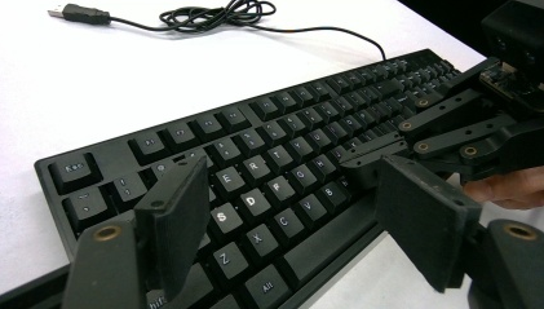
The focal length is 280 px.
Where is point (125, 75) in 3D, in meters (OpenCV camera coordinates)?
(-0.114, -0.062, 0.218)

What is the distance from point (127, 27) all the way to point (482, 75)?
0.283 metres

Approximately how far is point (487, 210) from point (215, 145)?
231 mm

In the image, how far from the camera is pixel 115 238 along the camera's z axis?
2.44 inches

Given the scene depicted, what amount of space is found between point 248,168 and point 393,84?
190 mm

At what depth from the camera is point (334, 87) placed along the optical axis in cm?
25.0

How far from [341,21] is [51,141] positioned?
0.372m

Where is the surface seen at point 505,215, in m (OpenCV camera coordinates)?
(0.198, 0.052, 0.236)

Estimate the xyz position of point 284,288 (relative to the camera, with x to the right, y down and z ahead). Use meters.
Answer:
(0.006, 0.064, 0.133)

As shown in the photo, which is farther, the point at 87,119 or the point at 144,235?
the point at 87,119

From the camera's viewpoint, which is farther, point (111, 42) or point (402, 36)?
point (402, 36)

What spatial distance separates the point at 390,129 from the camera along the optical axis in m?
0.231

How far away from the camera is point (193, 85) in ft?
0.759

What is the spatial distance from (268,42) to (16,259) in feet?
0.897

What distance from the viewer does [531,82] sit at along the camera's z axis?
14.7 cm

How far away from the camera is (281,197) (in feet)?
0.529

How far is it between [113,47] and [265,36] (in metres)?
0.155

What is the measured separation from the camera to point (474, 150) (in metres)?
0.147

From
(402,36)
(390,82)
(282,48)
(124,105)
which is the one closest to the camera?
(124,105)

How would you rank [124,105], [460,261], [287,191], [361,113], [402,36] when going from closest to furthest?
[460,261], [287,191], [124,105], [361,113], [402,36]

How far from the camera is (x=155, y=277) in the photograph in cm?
6.8

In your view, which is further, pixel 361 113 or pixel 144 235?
pixel 361 113

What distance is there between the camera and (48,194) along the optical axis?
0.430 ft
